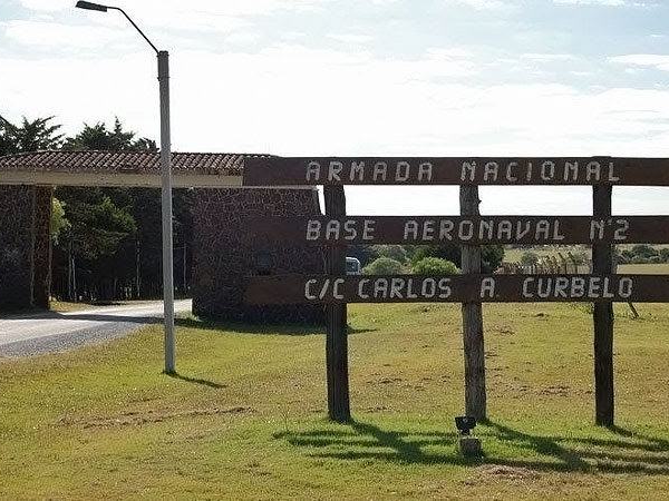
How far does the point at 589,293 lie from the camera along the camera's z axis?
12247mm

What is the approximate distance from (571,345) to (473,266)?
11.5m

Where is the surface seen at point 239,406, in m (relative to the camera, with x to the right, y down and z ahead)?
(-1.23, 2.02, 13.83)

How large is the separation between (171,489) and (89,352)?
1222 centimetres

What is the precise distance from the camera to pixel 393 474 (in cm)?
956

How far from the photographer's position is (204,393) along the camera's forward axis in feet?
51.7

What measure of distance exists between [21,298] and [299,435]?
76.4 ft

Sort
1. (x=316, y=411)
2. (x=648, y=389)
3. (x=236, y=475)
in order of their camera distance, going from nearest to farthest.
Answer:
1. (x=236, y=475)
2. (x=316, y=411)
3. (x=648, y=389)

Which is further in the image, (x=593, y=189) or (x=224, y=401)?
(x=224, y=401)

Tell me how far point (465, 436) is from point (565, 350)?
12.4 meters

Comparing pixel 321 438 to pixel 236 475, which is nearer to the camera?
pixel 236 475

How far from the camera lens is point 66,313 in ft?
105

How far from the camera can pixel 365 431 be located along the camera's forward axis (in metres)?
11.7

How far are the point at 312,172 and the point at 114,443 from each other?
12.1 feet

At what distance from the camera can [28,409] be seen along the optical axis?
46.2 ft

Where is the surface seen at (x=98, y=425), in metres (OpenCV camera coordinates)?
(-2.78, 2.07, 12.70)

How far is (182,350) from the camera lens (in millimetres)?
22858

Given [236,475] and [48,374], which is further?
[48,374]

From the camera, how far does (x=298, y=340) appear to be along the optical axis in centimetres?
2594

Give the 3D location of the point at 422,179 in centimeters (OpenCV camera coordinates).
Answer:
(99, -80, 1215)

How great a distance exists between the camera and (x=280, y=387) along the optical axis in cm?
1606

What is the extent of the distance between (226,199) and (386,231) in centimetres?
1905

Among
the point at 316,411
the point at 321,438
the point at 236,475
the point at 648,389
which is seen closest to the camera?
the point at 236,475
